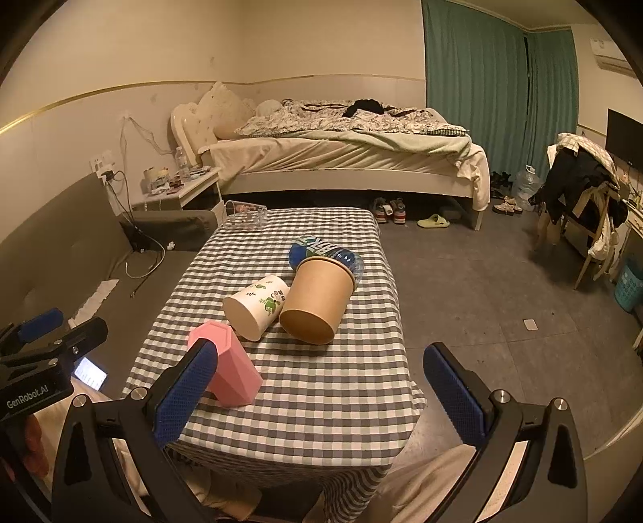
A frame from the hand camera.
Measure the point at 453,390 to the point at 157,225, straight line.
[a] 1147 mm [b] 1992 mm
[a] 1147 mm
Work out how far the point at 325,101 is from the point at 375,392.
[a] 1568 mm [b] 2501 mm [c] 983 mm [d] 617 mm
[b] 2501 mm
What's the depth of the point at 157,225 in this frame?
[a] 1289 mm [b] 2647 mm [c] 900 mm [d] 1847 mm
[c] 900 mm
